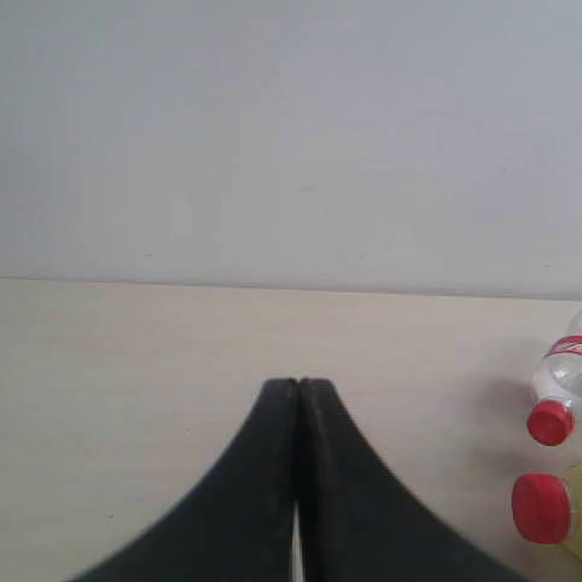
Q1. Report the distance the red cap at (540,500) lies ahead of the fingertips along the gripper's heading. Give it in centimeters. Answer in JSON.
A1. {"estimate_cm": 19.7}

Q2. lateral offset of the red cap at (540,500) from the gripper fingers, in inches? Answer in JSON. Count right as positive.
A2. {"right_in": 5.8}

